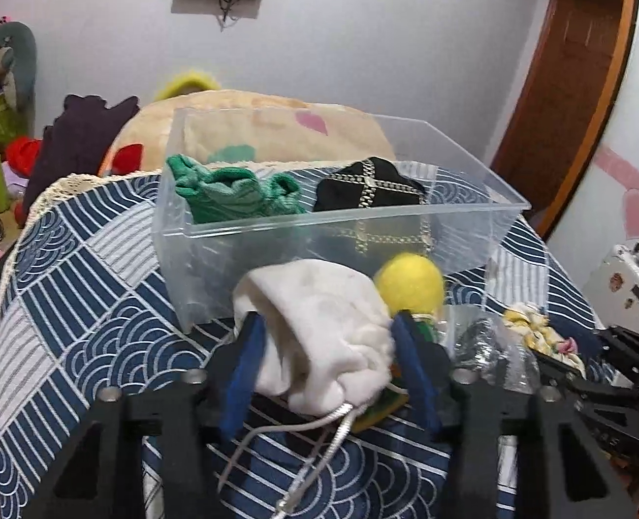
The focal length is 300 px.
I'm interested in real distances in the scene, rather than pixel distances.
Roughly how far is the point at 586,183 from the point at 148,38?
2.076 metres

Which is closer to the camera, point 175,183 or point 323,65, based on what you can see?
point 175,183

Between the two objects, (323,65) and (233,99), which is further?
(323,65)

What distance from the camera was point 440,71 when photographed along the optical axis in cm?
148.3

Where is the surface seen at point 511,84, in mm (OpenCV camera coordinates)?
(1444, -1302, 1652)

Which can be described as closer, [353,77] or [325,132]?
[325,132]

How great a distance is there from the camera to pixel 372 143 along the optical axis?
0.983ft

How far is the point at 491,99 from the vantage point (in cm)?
171.1

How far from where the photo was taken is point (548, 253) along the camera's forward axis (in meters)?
0.263

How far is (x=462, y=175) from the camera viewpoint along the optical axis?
0.261 m

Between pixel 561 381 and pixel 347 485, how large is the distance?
142 mm

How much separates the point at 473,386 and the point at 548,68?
7.967 feet

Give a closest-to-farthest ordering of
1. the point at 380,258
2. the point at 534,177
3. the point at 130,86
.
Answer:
1. the point at 380,258
2. the point at 130,86
3. the point at 534,177

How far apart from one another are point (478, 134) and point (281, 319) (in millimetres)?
2369

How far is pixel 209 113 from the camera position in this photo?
0.720 ft

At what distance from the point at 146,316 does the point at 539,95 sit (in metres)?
2.423

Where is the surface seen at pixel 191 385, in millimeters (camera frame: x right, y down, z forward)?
(-36, 36, 74)

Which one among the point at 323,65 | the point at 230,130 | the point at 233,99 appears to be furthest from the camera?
the point at 323,65

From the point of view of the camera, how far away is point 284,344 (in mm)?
112

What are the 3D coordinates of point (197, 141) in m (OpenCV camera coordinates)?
(-0.107, -0.100, 0.233)

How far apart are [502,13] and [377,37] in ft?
3.352

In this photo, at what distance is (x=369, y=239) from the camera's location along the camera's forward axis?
0.158 metres

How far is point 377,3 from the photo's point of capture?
43.95 inches
